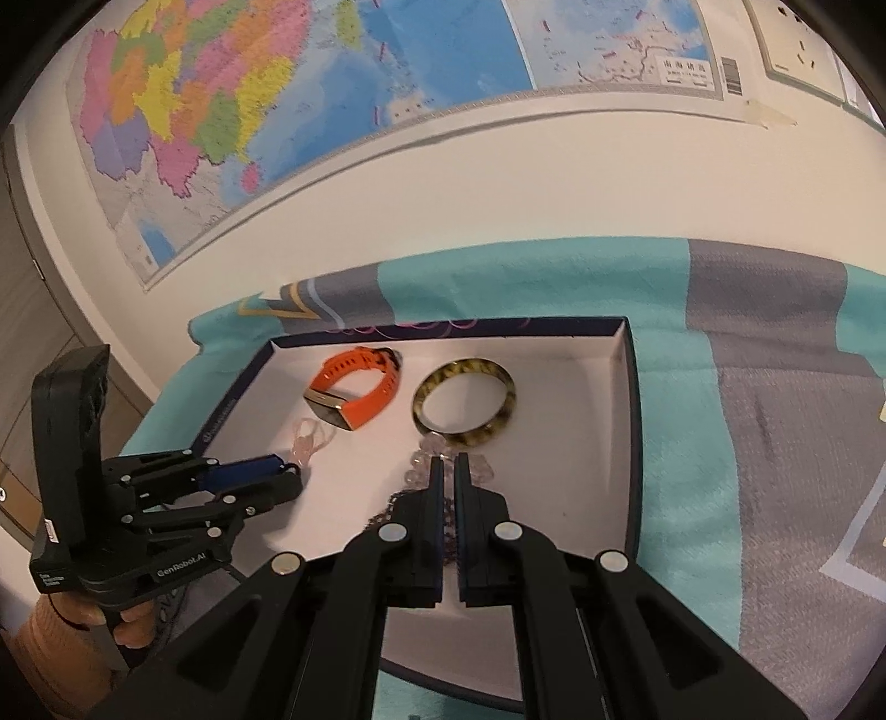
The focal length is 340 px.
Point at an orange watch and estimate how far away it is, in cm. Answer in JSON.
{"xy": [336, 411], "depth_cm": 20.1}
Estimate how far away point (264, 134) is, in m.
0.219
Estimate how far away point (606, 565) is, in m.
0.062
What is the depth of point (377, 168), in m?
0.230
